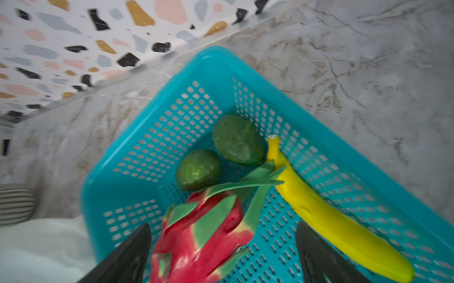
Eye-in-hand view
If the camera image were flipped horizontally, on which side of the red-pink dragon fruit at (204,235) would the yellow banana at (326,215) appear, right or left? Answer: left
Turn the picture a quarter turn clockwise: would the yellow banana at (326,215) be above or below the red-pink dragon fruit at (204,235)? Answer: below
